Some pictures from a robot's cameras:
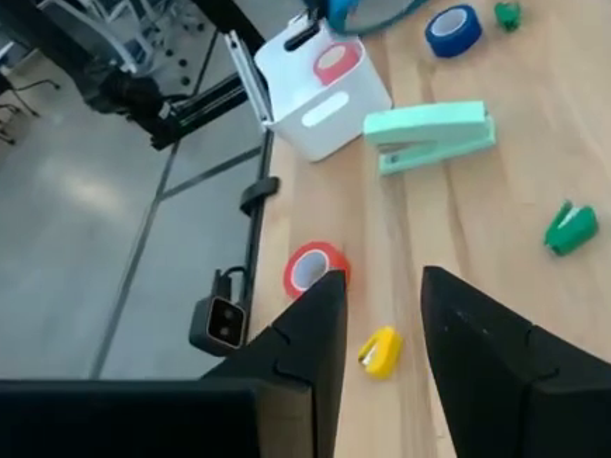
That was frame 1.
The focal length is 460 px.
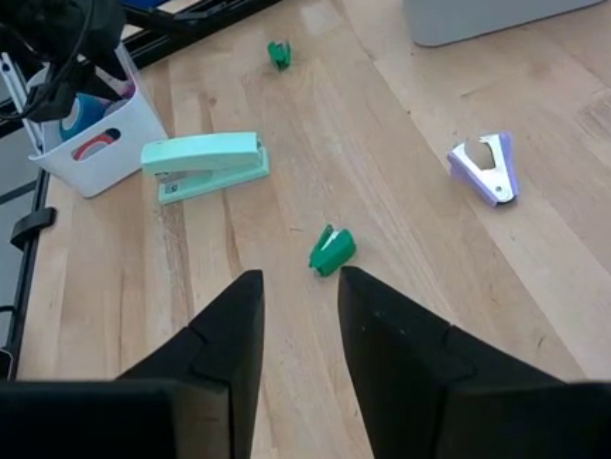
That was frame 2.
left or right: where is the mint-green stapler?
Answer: Left.
